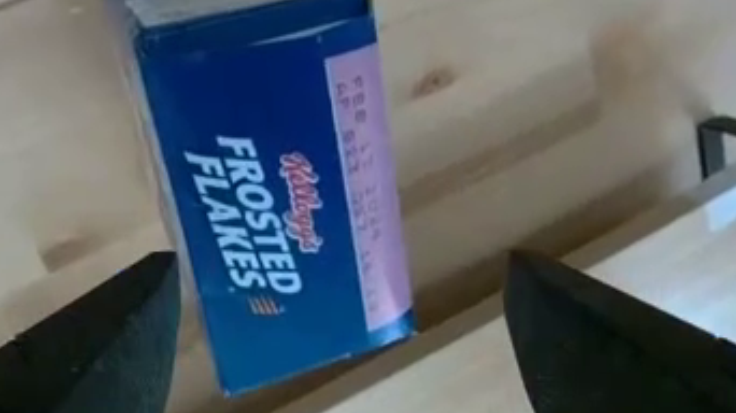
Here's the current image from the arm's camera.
gripper to the blue cereal box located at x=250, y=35 move?? left right up down fwd back
a: left 0.017 m, down 0.037 m, forward 0.017 m
b: left 0.017 m, up 0.037 m, forward 0.017 m

b

